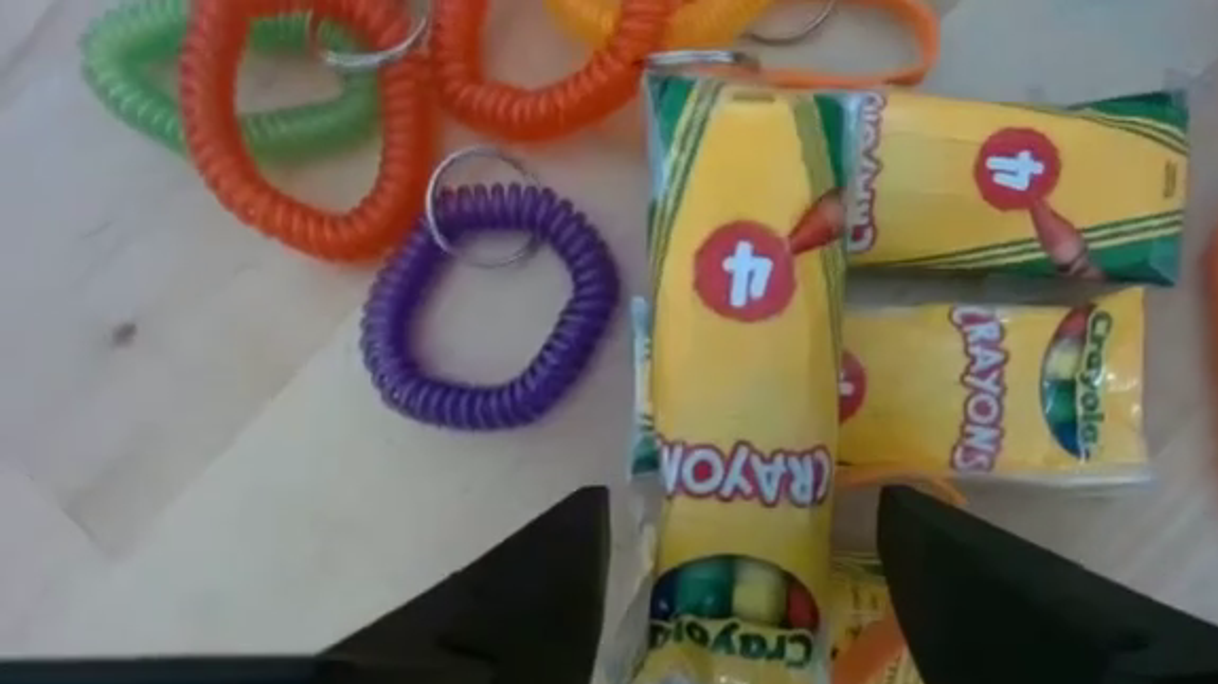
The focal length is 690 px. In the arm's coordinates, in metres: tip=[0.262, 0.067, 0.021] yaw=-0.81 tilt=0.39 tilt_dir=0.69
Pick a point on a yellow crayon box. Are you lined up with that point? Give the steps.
Yellow crayon box: at (740, 382)
Going straight down, the gripper lands at: (746, 507)
Error right in the picture ≈ -0.002 m
Error up in the picture ≈ 0.020 m
Picture right, in the arm's axes = (cos(yaw), sin(yaw)) = (cos(-0.81), sin(-0.81)) = (0.689, -0.724)
Picture up, in the arm's axes = (-sin(yaw), cos(yaw)) = (0.724, 0.689)
Move = error right × picture right + error up × picture up = -0.002 × (0.689, -0.724) + 0.020 × (0.724, 0.689) = (0.013, 0.015) m
New position = tip + move = (0.262, 0.067) + (0.013, 0.015) = (0.275, 0.082) m
Distance to move = √(0.013² + 0.015²) = 0.01985 m
Lined up (within 0.02 m)? 0.01985 < 0.02, so yes
